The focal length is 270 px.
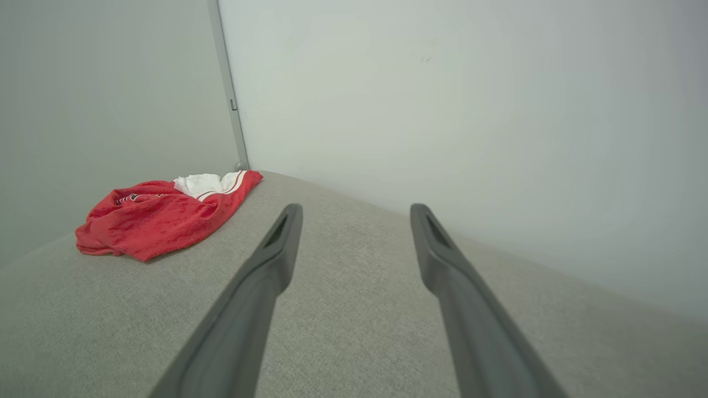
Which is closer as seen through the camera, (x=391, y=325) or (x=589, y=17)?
(x=391, y=325)

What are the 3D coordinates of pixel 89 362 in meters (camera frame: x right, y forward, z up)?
(-0.251, 0.240, -0.160)

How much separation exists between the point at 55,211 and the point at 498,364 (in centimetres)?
95.2

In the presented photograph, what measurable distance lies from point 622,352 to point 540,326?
0.076 metres

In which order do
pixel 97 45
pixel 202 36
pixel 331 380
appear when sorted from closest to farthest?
pixel 331 380
pixel 97 45
pixel 202 36

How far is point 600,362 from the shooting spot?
0.237 m

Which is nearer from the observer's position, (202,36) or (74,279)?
(74,279)

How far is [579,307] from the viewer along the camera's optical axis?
11.85 inches

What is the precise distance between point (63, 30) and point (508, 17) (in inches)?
35.44

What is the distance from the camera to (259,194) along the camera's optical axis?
0.535 m

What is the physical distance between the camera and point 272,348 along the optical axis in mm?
248

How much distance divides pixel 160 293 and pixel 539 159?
1.974 ft

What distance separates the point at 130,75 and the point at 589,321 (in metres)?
1.023

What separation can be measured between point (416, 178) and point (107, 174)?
802mm

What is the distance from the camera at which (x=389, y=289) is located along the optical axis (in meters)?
0.314

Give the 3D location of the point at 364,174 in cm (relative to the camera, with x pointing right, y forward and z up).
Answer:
(3.2, 70.9, 5.5)

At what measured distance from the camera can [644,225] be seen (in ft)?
1.345

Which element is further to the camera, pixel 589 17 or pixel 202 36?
pixel 202 36

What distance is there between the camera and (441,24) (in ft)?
1.587

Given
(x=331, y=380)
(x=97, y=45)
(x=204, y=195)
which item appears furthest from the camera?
(x=97, y=45)

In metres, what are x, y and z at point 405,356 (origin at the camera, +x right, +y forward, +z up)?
(0.048, 0.244, -0.147)

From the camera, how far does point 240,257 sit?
356 mm

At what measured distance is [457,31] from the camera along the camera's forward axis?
47.4 centimetres
